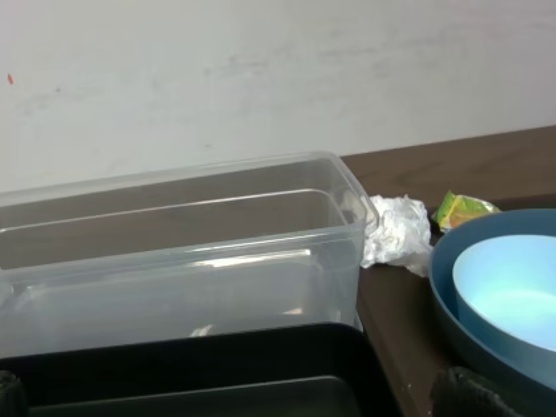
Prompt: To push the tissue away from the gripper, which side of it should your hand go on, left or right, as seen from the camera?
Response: left

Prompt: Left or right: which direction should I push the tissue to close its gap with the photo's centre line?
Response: left

